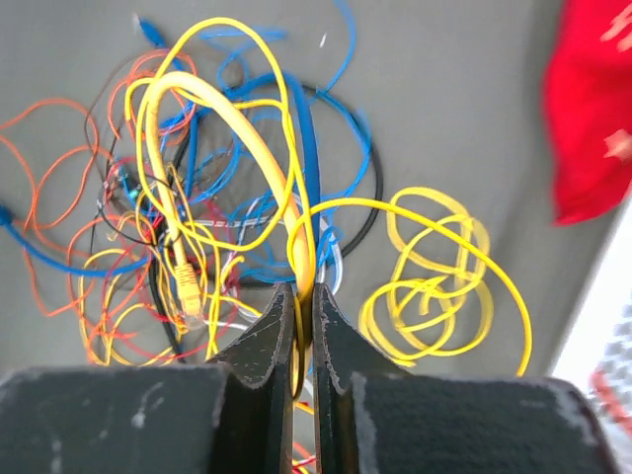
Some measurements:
(1) Between the spot at x=517, y=319 and the spot at x=409, y=328, how far is it? Answer in mm. No need to be exact.
Solution: 86
(2) the spot at x=409, y=328 or the spot at x=104, y=28 nearer to camera
Solution: spot at x=409, y=328
(3) How far are the spot at x=371, y=70 and the spot at x=104, y=28 from each other? Answer in mm. No need to be exact.
Solution: 278
(4) Would you say the spot at x=466, y=302 lies more than 700 millimeters from where the camera is?
Solution: no
